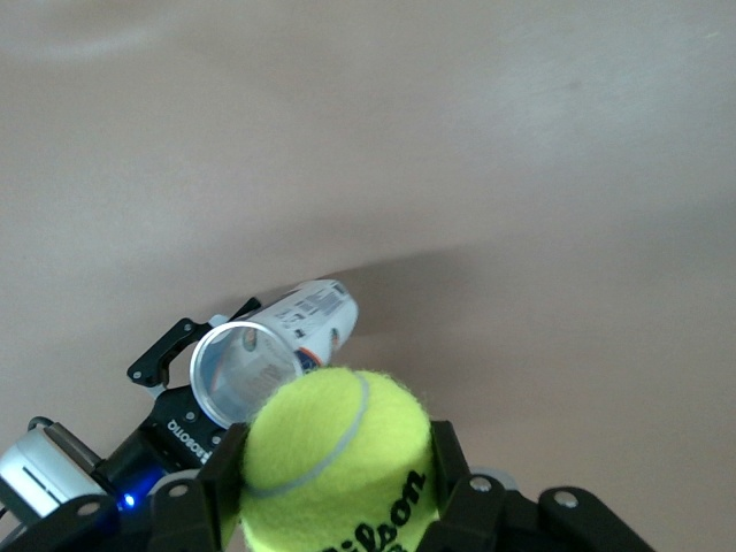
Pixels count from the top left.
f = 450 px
Q1. What's the distance to the held ball at (335,459) from the camera position in mm?
A1. 123 millimetres

Q2. Please report the distance between the lens and the spot at (211,337). Report lengths in mm.
A2. 285 millimetres

Q3. What's the range from the camera to the spot at (296,125) in mm?
A3. 439 millimetres

Q4. I'd like the distance from the camera to the spot at (549,531). Report lengths in mm.
A4. 100 millimetres

Q5. how far away is the spot at (627,60) from the camera in this shot
Report lengths in mm.
A5. 390 millimetres

Q6. Tell me how far into the scene the spot at (633,298) sits, measured from the camera. Report lengths in mm.
A6. 439 millimetres

Q7. Where along the depth axis is the spot at (184,315), counting from the camera in mm?
A7. 507 millimetres

